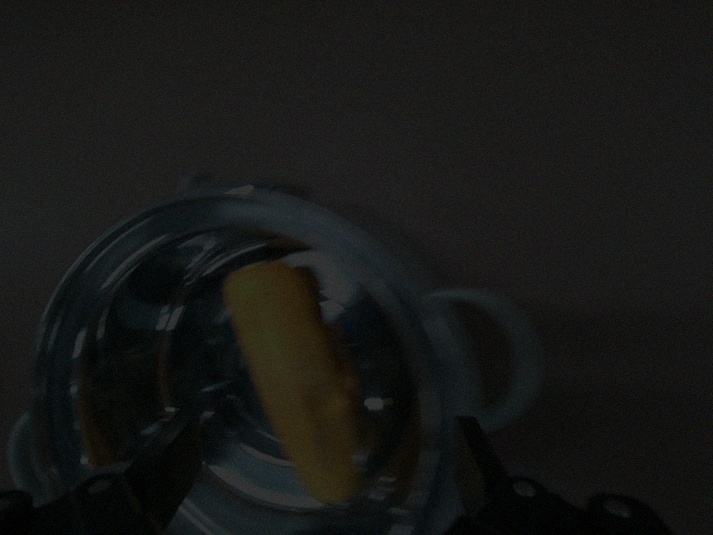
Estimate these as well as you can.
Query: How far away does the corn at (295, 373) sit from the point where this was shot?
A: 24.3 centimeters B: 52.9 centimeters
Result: A
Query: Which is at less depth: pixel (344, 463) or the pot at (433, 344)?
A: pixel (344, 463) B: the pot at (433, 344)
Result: B
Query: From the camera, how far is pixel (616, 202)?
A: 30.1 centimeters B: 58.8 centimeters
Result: A
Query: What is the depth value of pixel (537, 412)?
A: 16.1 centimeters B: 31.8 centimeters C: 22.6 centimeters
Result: B
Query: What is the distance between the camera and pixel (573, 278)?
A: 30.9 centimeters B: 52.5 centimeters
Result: A
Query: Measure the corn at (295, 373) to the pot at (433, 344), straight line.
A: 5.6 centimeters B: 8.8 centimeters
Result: B
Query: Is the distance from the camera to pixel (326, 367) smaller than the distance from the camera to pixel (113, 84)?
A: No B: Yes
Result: B
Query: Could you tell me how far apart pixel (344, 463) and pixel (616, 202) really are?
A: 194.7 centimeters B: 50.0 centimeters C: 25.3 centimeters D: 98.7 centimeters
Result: C
